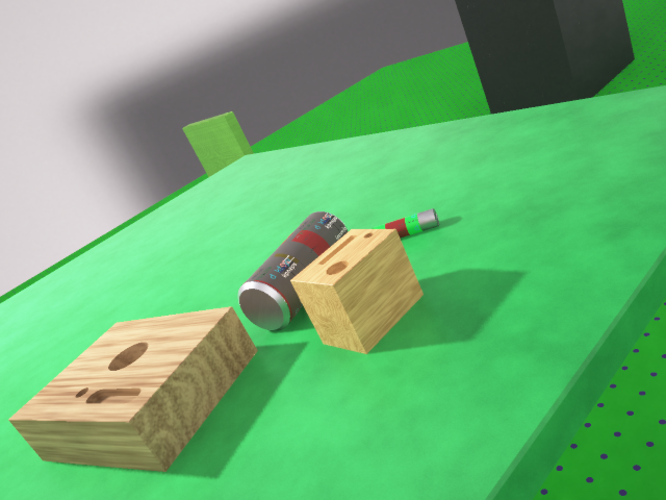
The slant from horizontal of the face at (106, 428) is 90°.
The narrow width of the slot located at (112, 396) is 1.5 cm.
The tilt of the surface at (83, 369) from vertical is 90°.
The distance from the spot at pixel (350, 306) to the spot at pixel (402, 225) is 17.4 cm.
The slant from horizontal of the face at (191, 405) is 90°.
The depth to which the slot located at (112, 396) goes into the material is 0.7 cm.
